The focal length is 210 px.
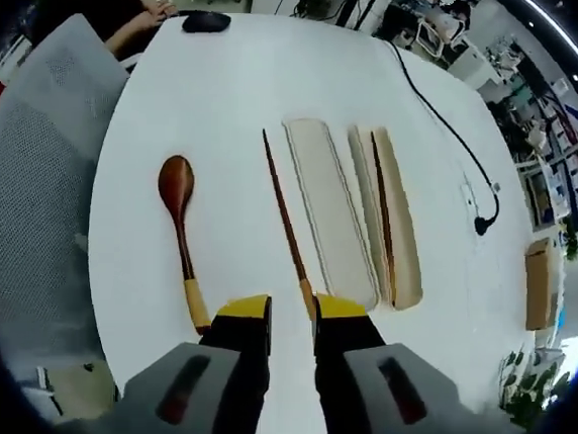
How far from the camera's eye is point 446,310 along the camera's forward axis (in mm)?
229

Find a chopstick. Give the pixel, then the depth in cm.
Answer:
(284,212), 21.8 cm

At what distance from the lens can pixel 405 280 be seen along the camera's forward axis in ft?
0.678

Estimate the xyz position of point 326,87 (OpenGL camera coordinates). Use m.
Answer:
(0.060, 0.198, -0.283)

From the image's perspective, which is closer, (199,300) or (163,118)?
(199,300)

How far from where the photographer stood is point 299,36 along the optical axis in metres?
0.316

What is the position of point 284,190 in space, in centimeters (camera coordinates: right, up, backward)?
(-0.5, 2.8, -22.4)

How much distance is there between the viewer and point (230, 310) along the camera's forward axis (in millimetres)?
90

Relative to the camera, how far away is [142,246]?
17.8cm

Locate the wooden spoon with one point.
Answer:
(181, 230)

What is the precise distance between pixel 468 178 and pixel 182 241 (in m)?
0.493

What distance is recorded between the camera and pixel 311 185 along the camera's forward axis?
231 millimetres

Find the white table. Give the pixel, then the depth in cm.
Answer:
[215, 86], 24.2 cm

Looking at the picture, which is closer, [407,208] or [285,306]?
[285,306]

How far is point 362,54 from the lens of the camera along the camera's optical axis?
34.5cm

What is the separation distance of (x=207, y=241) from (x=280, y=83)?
9.31 inches

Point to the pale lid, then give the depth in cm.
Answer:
(331,212), 22.8 cm

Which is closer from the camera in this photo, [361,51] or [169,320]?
[169,320]

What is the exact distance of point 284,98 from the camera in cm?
25.9

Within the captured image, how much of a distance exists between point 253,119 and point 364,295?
0.789 feet

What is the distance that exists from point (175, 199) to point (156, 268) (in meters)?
0.071
